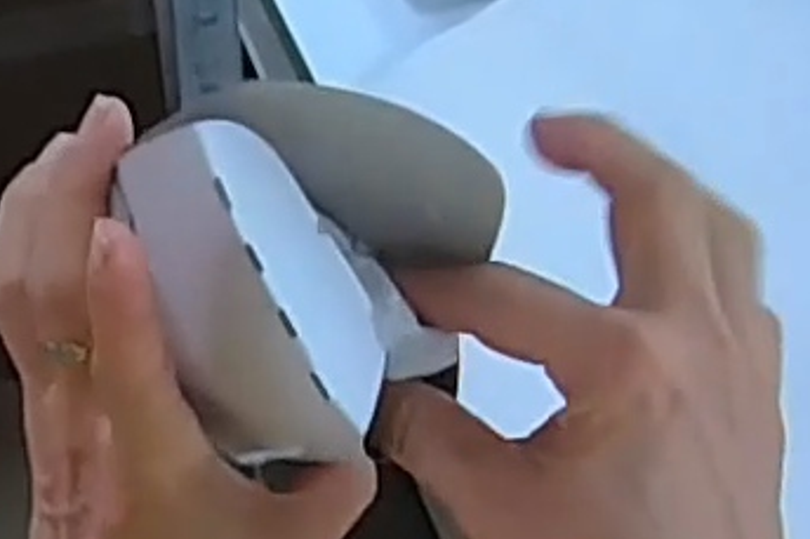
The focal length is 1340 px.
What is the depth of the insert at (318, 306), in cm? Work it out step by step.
Opposite edges: (113, 205), (505, 205)
Actual span ≈ 9.3 cm
Span in pixels = 505 - 113 = 392 px
Distance = focal length × actual span / span in pixels = 1340 × 9.3 / 392 = 31.8 cm
